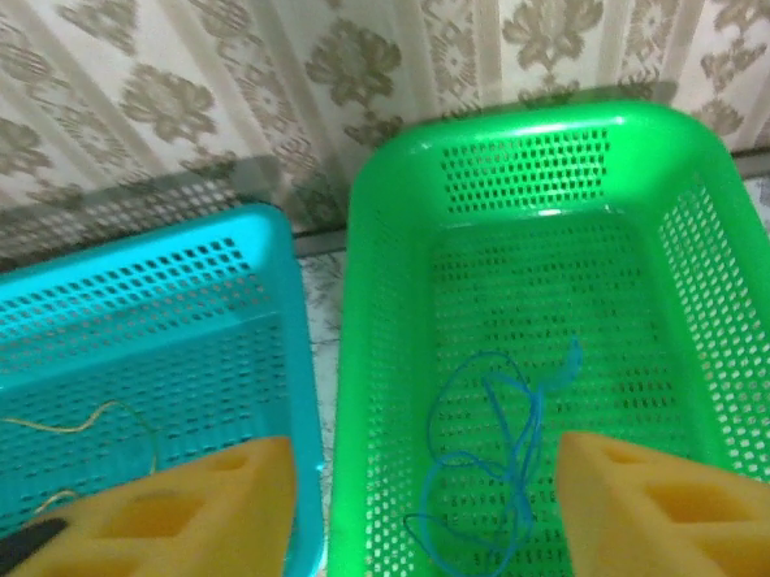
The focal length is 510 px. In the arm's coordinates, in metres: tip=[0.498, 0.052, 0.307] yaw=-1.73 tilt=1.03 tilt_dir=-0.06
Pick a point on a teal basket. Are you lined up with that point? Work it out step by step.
Teal basket: pixel (182, 333)
Going straight down, the gripper lands at: (499, 560)
Offset right in the image ≈ -0.257 m
Offset up in the image ≈ 0.181 m
Image right, in the arm's axes = (cos(yaw), sin(yaw)) = (cos(-1.73), sin(-1.73)) = (-0.159, -0.987)
Image up, in the arm's axes = (-sin(yaw), cos(yaw)) = (0.987, -0.159)
Move = offset right · image right + offset up · image up = -0.257 · (-0.159, -0.987) + 0.181 · (0.987, -0.159) = (0.220, 0.225) m
Target = tip + move = (0.498, 0.052) + (0.220, 0.225) = (0.718, 0.277) m
Length of the move = √(0.220² + 0.225²) = 0.315 m
Lined up (within 0.02 m)? 0.315 ≥ 0.02, so no
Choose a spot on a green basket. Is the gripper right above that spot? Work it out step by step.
Green basket: pixel (742, 307)
Going straight down, the gripper lands at: (499, 560)
Offset right in the image ≈ 0.167 m
Offset up in the image ≈ 0.126 m
Image right, in the arm's axes = (cos(yaw), sin(yaw)) = (cos(-1.73), sin(-1.73)) = (-0.159, -0.987)
Image up, in the arm's axes = (-sin(yaw), cos(yaw)) = (0.987, -0.159)
Move = offset right · image right + offset up · image up = 0.167 · (-0.159, -0.987) + 0.126 · (0.987, -0.159) = (0.098, -0.185) m
Target = tip + move = (0.498, 0.052) + (0.098, -0.185) = (0.596, -0.133) m
Length of the move = √(0.098² + (-0.185)²) = 0.209 m
Lined up (within 0.02 m)? 0.209 ≥ 0.02, so no
